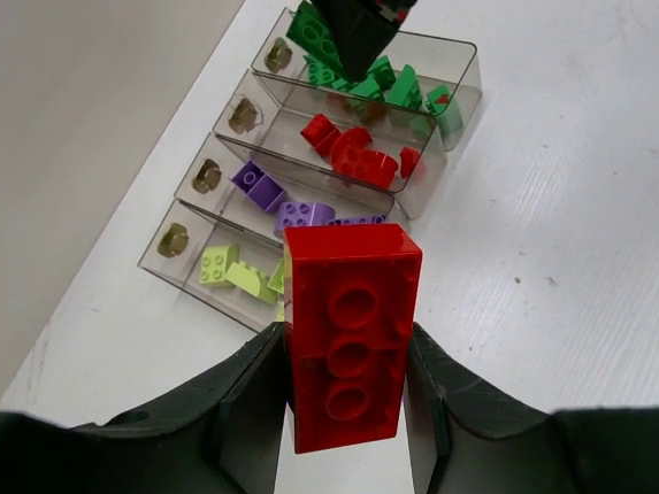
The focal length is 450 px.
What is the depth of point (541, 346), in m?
0.364
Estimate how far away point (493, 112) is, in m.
0.437
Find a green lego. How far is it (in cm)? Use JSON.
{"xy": [217, 259], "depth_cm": 47.2}
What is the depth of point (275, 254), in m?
0.475
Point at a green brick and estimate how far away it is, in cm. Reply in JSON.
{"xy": [307, 31], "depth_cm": 31.4}
